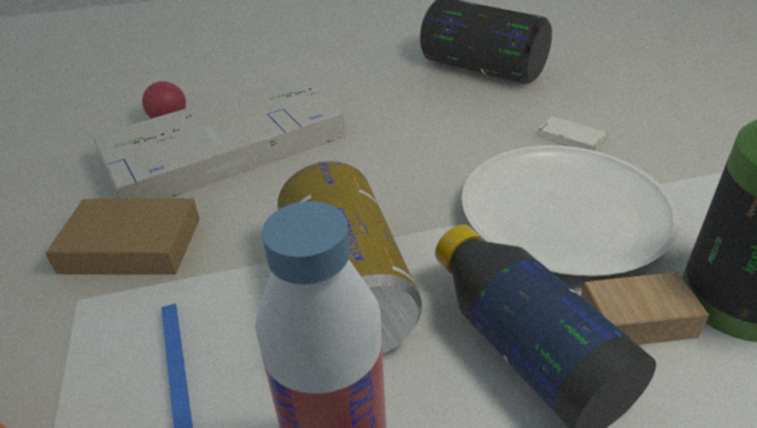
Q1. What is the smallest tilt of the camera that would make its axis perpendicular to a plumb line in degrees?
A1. 39

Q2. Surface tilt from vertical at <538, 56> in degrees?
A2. 0

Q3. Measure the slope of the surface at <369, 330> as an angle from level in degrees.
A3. 69

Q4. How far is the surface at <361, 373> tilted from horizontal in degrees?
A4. 89

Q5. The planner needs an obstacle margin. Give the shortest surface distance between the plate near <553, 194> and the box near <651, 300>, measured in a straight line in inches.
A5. 0.4

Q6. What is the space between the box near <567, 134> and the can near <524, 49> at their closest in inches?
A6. 2.5

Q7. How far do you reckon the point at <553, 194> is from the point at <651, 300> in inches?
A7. 5.2

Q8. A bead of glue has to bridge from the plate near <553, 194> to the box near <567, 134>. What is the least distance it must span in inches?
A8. 0.8

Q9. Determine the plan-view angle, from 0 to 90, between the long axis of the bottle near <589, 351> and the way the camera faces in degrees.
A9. 29

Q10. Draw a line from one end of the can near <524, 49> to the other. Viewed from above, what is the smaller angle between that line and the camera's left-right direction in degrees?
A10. 35

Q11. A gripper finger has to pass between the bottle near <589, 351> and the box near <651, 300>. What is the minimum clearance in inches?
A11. 0.4

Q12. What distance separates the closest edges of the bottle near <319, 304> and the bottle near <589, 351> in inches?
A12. 2.9

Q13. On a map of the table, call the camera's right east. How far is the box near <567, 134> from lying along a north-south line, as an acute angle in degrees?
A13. 51

